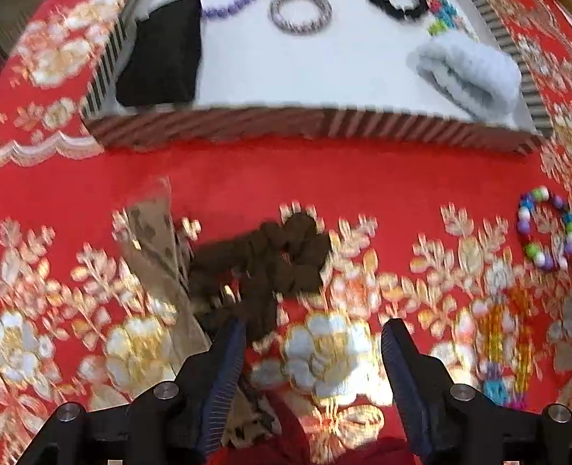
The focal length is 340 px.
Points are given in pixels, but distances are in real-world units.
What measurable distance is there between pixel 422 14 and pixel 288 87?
0.168 metres

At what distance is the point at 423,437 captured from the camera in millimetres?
64

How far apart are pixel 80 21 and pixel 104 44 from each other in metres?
0.129

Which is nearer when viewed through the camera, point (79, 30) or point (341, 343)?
point (341, 343)

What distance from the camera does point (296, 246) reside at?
17.4 centimetres

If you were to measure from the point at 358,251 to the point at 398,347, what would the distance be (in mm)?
104

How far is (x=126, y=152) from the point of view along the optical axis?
0.682 ft

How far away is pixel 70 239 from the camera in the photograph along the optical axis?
0.189 meters

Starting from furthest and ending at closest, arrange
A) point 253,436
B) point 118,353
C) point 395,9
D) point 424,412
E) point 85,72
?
point 395,9, point 85,72, point 118,353, point 253,436, point 424,412

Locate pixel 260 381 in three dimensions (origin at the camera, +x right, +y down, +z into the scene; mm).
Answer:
(-15, 79, 172)

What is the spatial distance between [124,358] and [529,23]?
1.807 feet

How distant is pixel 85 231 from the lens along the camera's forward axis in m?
0.191

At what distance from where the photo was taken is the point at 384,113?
0.605 feet

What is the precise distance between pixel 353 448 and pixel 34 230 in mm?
244

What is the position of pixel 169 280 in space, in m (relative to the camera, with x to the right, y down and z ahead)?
(-0.054, 0.022, 0.152)

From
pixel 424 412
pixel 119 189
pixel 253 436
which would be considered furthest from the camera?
pixel 119 189

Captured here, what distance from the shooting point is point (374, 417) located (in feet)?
0.552

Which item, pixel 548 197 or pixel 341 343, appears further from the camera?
pixel 548 197

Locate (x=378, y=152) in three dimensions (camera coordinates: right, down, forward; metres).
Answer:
(0.060, -0.053, 0.218)

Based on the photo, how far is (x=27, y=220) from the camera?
0.190m

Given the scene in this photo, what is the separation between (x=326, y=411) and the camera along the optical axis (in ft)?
0.553

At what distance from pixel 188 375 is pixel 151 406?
0.016m

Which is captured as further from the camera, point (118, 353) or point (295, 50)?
point (295, 50)
